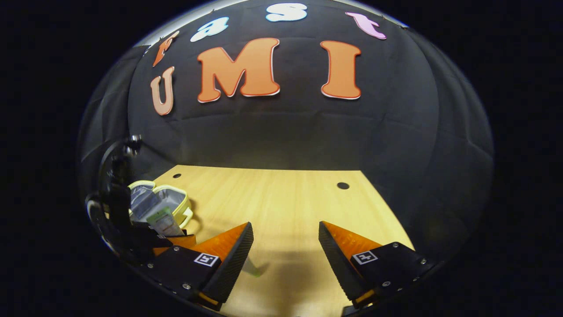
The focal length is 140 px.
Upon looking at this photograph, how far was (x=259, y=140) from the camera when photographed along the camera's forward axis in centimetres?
60.6

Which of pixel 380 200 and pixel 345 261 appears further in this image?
pixel 380 200

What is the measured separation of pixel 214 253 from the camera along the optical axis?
0.079m

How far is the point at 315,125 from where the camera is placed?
0.546m

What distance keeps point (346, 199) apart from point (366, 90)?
493mm

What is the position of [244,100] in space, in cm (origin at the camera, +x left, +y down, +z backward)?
(14.8, -28.3, -49.9)

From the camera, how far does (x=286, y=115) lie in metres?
0.530

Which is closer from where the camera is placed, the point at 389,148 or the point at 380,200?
the point at 380,200

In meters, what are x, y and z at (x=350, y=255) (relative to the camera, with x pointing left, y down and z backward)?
(-0.051, 0.077, -0.073)

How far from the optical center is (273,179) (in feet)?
1.991

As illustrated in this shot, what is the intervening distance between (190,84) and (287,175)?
26.58 inches

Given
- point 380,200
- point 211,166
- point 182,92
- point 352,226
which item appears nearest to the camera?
point 352,226

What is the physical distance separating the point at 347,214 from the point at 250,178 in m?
0.434

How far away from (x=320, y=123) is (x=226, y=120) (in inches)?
15.58

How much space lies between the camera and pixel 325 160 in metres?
0.637

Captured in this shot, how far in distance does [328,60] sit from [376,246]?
0.606 metres

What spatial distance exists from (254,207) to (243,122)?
15.20 inches

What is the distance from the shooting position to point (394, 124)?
0.479 m

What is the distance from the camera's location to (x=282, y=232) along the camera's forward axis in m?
0.342

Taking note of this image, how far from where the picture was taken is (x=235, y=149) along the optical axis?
646 mm

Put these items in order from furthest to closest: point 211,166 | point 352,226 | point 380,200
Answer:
point 211,166 → point 380,200 → point 352,226

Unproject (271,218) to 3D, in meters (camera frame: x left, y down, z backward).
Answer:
(0.030, 0.188, -0.393)

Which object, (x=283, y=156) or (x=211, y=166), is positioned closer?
(x=283, y=156)
